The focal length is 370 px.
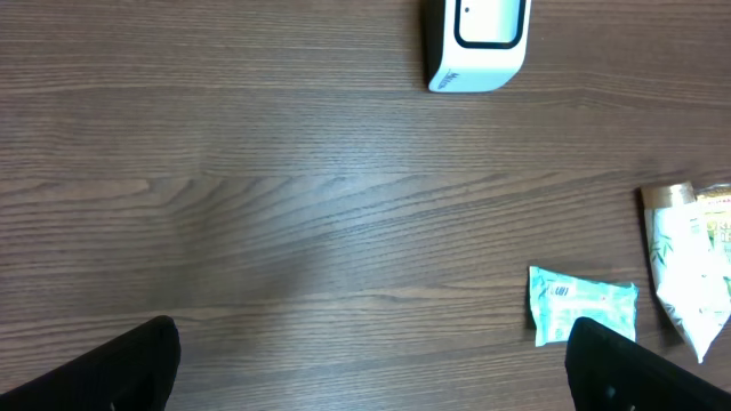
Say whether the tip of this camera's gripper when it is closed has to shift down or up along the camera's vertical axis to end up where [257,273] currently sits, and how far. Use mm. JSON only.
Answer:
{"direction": "down", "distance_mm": 32}

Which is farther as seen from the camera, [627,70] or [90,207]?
[627,70]

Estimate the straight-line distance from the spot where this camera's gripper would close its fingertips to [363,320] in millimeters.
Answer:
302

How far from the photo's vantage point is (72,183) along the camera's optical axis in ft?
1.097

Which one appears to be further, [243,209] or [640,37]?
[640,37]

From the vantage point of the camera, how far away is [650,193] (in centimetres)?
44.8

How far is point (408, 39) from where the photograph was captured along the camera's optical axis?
16.06 inches

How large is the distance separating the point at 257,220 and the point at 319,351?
0.145 metres

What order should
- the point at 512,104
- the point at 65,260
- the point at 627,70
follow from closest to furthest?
the point at 65,260
the point at 512,104
the point at 627,70

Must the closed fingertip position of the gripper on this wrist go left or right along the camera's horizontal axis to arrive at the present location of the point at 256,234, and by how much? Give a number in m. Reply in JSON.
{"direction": "left", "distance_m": 0.109}

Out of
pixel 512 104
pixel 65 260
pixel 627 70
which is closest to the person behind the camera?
pixel 65 260

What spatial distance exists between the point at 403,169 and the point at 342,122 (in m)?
0.082

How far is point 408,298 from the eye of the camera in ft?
1.301

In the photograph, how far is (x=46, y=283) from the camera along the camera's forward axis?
32.7 centimetres

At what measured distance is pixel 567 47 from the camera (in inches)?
17.76

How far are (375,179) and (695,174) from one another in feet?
1.432

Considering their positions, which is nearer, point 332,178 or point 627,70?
point 332,178

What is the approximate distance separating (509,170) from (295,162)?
244 mm

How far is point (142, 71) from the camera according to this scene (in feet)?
1.149

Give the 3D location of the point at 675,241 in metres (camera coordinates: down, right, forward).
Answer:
(0.040, 0.357, 0.426)

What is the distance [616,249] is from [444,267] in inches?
9.02

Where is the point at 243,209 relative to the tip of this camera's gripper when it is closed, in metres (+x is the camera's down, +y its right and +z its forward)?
(-0.031, -0.121, 0.269)

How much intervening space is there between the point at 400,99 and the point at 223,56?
0.186m

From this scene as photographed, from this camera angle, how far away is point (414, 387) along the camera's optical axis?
1.293 feet

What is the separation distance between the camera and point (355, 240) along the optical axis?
387mm

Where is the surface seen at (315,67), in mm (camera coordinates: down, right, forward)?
(-145, -55, 385)

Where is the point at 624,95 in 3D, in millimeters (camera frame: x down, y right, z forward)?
(-142, 326, 467)
